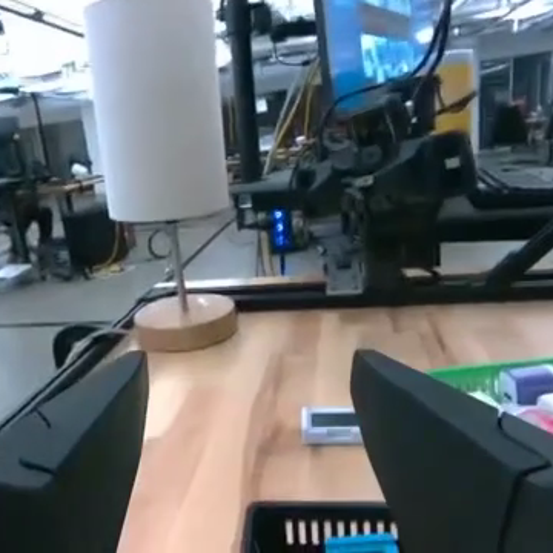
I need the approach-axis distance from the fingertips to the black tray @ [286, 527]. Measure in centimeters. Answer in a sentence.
The axial distance from the jaws to the black tray @ [286, 527] is 11.1 cm.
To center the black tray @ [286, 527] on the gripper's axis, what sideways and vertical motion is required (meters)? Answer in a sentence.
Aligning the claw with the black tray @ [286, 527] in gripper coordinates takes 0.032 m to the right and 0.162 m down.
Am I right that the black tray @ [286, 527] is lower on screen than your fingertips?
Yes.
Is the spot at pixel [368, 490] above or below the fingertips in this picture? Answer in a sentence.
In the picture, the spot at pixel [368, 490] is below the fingertips.
